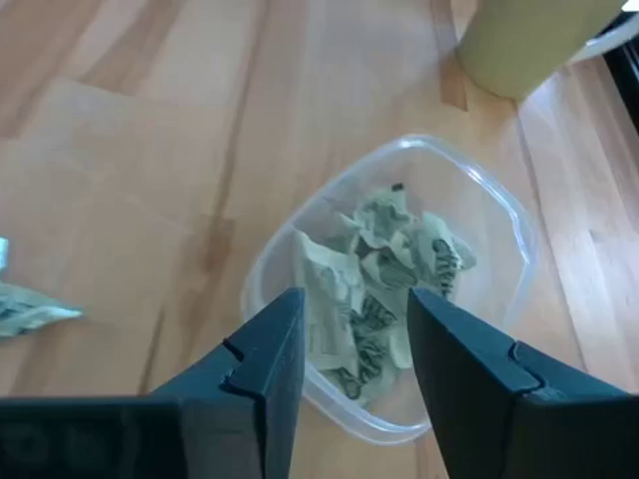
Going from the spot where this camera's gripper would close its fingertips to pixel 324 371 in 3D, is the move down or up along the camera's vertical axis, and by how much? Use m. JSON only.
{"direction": "down", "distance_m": 0.037}

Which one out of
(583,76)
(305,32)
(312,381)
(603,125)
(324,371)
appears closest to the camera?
(312,381)

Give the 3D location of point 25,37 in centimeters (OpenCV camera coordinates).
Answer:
(-16.3, -11.2, 24.0)

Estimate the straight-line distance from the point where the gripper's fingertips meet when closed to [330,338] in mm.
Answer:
72

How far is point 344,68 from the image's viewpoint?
1.018 ft

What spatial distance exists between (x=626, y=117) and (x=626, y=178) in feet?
0.30

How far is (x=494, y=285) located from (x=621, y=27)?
9.93 inches

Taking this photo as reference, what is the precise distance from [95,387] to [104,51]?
0.627 ft

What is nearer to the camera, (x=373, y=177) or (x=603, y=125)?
(x=373, y=177)

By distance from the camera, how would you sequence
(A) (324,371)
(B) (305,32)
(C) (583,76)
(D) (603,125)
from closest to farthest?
(A) (324,371) < (B) (305,32) < (D) (603,125) < (C) (583,76)

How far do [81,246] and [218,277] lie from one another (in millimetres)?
61

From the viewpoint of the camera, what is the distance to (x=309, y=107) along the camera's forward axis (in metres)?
0.28

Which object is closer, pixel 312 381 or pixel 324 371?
pixel 312 381

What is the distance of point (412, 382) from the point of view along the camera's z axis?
0.20m

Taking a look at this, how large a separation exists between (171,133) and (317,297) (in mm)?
128

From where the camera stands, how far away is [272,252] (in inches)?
6.67

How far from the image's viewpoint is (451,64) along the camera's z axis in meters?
0.36

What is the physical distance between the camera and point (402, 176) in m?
0.25

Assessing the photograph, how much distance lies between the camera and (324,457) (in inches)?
7.03

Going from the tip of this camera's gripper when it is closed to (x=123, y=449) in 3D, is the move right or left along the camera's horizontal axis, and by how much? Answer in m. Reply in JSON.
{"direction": "left", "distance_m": 0.028}

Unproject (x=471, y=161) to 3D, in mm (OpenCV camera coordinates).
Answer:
(106, -54, 301)

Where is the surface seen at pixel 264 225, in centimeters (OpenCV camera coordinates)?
(-2.8, -0.7, 22.5)

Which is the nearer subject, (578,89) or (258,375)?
(258,375)

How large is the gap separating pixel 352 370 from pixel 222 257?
8.1 cm

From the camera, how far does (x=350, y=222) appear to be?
8.08 inches

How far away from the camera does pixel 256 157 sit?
9.69 inches

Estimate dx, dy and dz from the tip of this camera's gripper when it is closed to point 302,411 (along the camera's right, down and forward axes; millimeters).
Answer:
(-19, 55, 76)
